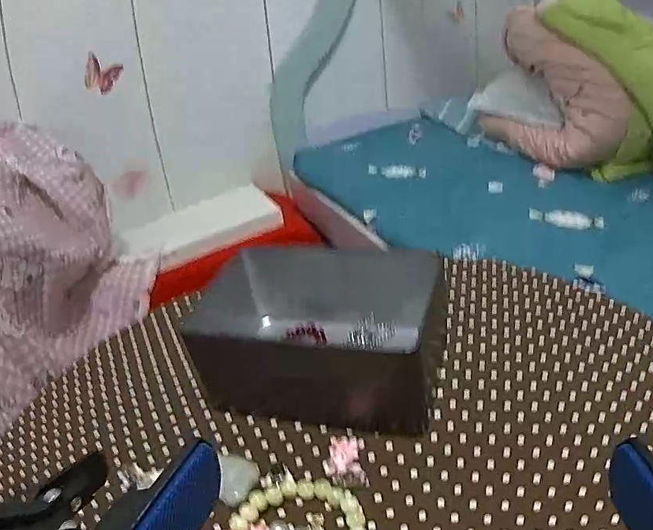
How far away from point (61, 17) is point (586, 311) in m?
1.481

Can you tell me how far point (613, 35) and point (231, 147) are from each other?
1.193 meters

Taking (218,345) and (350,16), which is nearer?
(218,345)

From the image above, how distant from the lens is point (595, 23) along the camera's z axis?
42.46 inches

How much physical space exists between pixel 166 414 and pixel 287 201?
1309 millimetres

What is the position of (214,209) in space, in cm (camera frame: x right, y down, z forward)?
(-34.3, -17.1, 145.8)

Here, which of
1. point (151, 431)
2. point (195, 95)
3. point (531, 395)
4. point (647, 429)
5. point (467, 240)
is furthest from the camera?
point (195, 95)

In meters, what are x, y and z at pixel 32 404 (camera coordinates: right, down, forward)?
(-0.256, 0.108, 0.348)

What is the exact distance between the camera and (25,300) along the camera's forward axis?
0.843m

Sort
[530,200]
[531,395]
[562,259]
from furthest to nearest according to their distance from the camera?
1. [530,200]
2. [562,259]
3. [531,395]

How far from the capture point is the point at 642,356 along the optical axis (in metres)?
0.271

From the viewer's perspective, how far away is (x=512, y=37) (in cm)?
128.9

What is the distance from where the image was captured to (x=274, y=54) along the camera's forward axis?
1446 millimetres

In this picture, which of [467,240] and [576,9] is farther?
[576,9]

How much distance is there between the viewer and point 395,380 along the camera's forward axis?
0.239 m

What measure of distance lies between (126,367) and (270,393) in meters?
0.158

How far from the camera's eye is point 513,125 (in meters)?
1.325

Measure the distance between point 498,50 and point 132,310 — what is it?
63.08 inches

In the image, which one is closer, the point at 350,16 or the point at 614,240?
the point at 614,240

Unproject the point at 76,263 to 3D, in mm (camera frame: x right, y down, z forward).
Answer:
(-603, -16, 1061)

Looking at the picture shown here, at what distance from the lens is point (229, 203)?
146.4 cm

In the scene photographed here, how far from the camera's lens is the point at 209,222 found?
137.5 centimetres

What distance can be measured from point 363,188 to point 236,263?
3.225 feet
